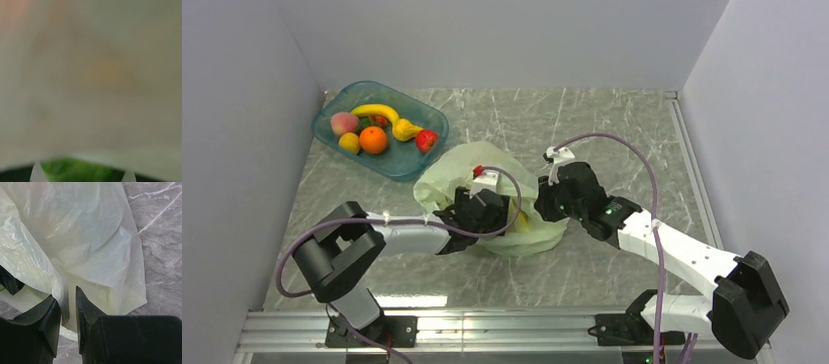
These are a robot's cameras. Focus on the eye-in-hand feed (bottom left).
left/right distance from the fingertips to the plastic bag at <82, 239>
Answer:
0.7 inches to the right
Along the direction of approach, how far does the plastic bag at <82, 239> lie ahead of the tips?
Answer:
4.3 inches
